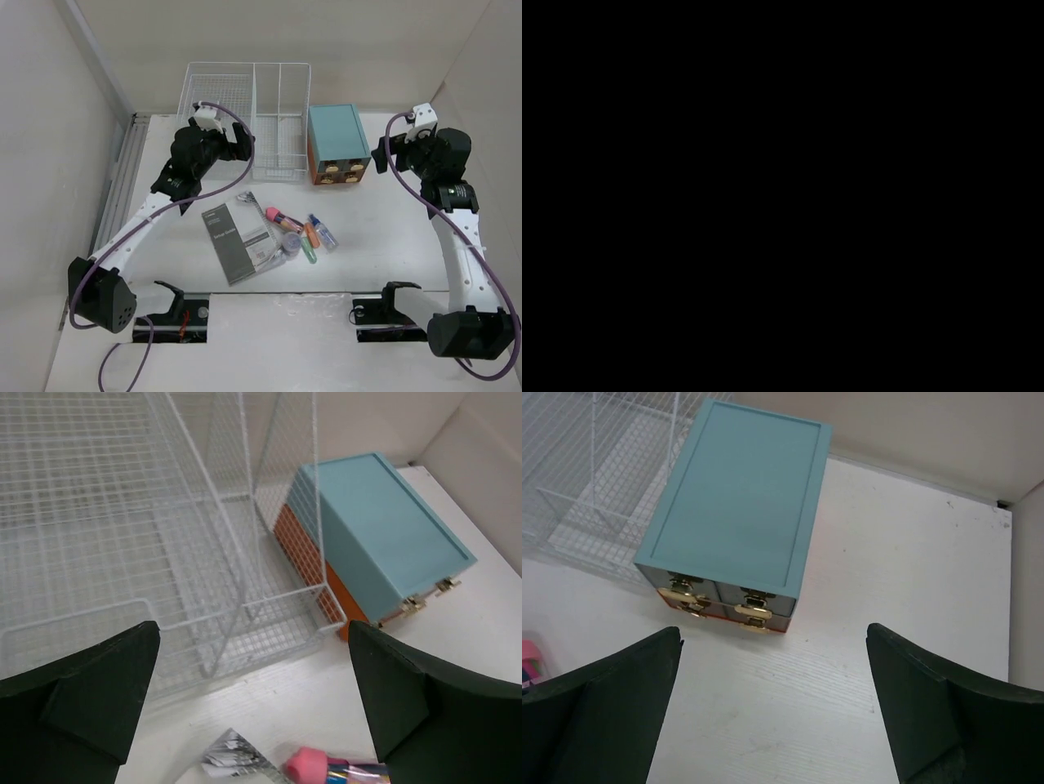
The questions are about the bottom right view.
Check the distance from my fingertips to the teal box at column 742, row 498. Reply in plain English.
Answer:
The teal box at column 742, row 498 is 229 mm away.
